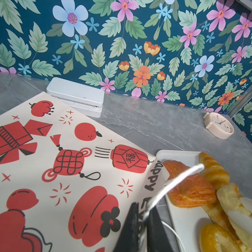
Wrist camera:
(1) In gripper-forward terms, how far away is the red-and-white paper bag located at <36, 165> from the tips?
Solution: 6.9 cm along the approach axis.
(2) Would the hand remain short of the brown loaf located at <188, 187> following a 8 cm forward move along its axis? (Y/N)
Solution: Y.
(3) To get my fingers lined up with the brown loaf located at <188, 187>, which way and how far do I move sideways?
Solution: I'd say 10.2 cm to the right.
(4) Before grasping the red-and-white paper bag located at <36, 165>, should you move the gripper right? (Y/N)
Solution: N.
